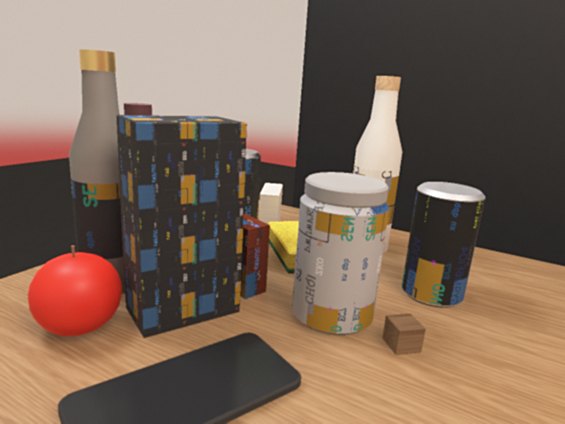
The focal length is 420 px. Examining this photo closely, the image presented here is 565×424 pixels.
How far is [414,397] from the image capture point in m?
0.31

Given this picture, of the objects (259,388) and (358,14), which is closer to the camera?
(259,388)

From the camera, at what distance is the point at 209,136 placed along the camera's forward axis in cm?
33.8

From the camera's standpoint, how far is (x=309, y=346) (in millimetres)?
360

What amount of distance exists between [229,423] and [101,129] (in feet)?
0.89

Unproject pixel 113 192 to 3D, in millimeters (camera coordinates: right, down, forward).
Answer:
(-158, -19, 392)

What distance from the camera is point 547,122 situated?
2.450 ft

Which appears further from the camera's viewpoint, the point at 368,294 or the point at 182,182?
the point at 368,294

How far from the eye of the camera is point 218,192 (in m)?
0.36

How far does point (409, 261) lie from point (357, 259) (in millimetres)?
123

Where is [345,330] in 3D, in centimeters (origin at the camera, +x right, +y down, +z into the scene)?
(5.6, 10.5, 37.2)

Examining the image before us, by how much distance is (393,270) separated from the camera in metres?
0.52

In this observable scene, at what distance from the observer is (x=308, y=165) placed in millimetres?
997

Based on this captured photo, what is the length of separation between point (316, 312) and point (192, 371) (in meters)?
0.12

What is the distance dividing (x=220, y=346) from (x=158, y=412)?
0.08 m

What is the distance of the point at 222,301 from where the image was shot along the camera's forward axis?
39.0cm

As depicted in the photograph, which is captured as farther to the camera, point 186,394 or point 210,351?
point 210,351
